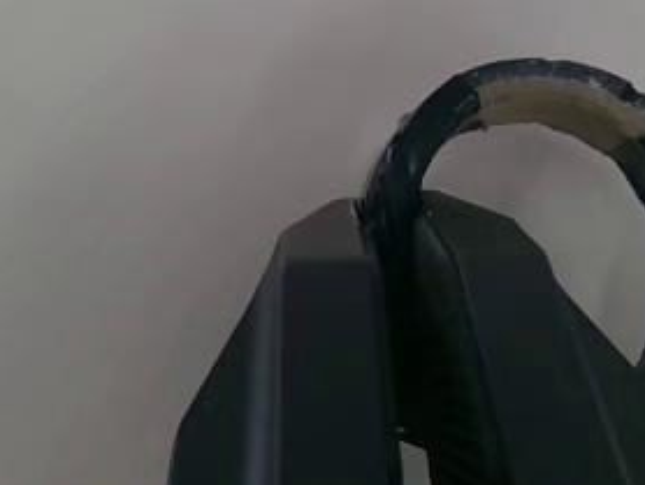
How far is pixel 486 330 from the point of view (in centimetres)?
6.8

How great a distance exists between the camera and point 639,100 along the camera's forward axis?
8.8 centimetres

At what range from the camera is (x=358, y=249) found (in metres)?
0.076

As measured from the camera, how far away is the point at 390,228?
83mm

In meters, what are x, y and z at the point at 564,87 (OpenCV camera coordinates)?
(0.023, -0.015, 0.087)

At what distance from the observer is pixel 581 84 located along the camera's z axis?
0.087 m

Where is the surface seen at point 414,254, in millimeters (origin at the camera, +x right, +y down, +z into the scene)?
(8, 1, 80)

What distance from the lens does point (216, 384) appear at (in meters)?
0.068

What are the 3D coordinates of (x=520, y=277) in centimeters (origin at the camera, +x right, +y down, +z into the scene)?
(1.6, 0.3, 7.3)

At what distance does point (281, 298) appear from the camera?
0.231ft

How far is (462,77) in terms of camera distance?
0.288 feet

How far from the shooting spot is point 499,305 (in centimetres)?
7.0
